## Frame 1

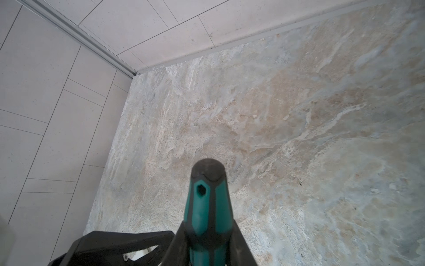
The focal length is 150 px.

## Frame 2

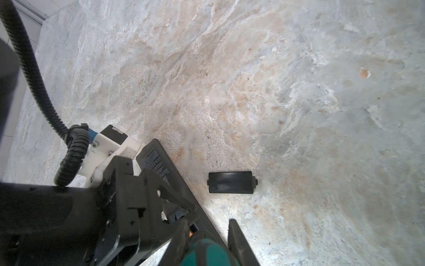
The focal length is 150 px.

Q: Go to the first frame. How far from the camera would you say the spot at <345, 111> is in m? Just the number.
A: 0.217
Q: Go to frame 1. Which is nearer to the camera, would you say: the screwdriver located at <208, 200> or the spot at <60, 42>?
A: screwdriver located at <208, 200>
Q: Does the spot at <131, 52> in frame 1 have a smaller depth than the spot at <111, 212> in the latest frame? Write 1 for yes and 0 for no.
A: 0
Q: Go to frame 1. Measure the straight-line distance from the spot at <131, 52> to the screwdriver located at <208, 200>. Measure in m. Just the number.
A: 0.624
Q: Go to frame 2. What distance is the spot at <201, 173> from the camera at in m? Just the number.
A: 0.199
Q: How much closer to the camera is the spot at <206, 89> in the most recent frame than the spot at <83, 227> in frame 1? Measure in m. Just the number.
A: 0.336
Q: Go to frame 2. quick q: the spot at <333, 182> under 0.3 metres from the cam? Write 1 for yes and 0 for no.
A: 1
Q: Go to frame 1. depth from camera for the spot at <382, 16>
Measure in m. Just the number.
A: 0.225
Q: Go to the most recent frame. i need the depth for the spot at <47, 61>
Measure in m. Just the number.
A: 0.429
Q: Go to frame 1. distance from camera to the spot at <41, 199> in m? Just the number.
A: 0.466
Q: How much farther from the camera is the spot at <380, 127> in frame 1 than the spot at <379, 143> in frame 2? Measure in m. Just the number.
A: 0.057
